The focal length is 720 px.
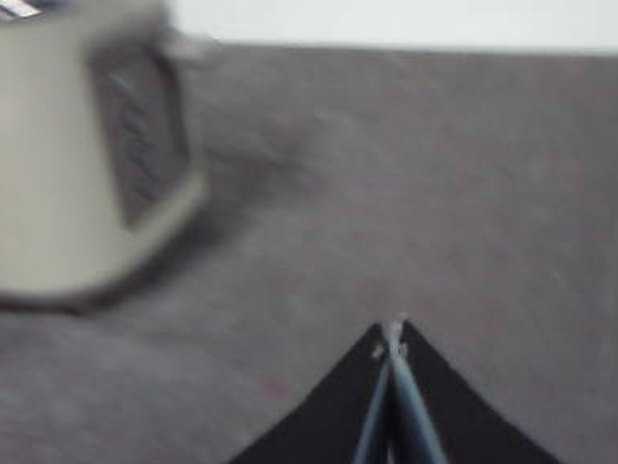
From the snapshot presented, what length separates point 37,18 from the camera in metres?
0.34

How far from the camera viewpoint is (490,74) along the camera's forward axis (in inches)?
27.33

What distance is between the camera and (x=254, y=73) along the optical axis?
29.51 inches

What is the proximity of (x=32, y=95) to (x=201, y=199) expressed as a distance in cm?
15.3

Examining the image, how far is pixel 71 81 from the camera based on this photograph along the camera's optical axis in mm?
360

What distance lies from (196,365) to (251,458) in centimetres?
30.4

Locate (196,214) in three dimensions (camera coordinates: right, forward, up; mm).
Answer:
(-77, 513, 12)

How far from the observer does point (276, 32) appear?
80.0cm

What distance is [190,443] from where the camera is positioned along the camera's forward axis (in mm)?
339

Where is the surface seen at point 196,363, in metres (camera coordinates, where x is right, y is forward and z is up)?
(-0.057, 0.384, -0.067)

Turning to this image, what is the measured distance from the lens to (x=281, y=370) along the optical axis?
373 millimetres

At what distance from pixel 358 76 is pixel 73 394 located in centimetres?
44.6

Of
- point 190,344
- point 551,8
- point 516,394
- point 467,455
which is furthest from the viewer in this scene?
point 551,8

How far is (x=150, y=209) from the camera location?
1.405 feet

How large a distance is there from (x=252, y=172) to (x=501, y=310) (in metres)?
0.24

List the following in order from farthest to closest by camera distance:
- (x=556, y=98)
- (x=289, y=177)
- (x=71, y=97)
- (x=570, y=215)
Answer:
(x=556, y=98) → (x=289, y=177) → (x=570, y=215) → (x=71, y=97)

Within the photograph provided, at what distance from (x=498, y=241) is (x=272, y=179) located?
18.3 cm

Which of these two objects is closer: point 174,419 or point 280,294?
point 174,419

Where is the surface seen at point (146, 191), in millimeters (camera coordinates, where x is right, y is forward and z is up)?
(-91, 422, 23)

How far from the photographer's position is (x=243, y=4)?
2.594 feet

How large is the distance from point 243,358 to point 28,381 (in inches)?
4.20

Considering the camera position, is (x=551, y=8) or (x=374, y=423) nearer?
(x=374, y=423)

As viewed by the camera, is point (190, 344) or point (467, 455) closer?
point (467, 455)
